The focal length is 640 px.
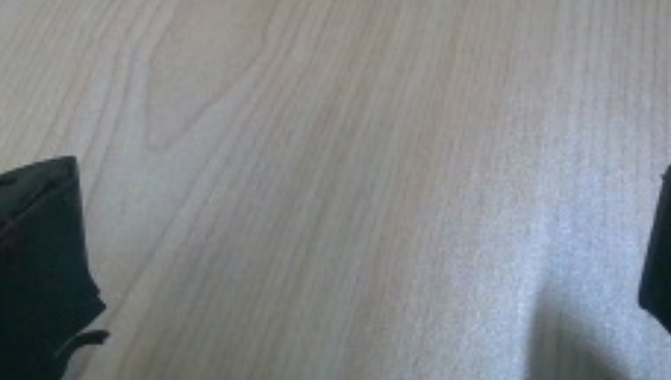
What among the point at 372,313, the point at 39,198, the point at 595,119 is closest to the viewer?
the point at 39,198

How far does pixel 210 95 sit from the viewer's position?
0.133 meters

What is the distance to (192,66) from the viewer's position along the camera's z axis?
0.449 feet

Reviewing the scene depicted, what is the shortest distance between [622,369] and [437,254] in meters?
0.035

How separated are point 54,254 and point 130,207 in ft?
0.146

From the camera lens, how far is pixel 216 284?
0.374ft

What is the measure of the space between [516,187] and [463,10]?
0.046 meters

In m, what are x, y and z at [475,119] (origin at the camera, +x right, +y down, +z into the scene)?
(0.028, -0.015, 0.132)

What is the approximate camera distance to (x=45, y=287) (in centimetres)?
7.4

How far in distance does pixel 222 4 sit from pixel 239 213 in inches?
2.13

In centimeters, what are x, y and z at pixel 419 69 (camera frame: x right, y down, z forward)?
(1.8, -2.6, 13.8)

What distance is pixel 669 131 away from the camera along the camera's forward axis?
132 mm

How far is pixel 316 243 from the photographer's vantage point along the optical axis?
0.388 ft

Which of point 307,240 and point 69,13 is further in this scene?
point 69,13

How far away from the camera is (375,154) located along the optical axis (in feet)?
0.418

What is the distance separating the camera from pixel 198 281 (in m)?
0.114

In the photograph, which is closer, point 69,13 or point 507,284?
point 507,284

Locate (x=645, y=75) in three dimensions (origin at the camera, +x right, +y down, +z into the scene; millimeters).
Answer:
(66, -25, 138)

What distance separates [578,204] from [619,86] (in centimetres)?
3.1

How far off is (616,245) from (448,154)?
35mm

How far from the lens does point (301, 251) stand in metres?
0.117

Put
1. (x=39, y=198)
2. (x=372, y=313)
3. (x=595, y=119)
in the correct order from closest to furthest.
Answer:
(x=39, y=198), (x=372, y=313), (x=595, y=119)
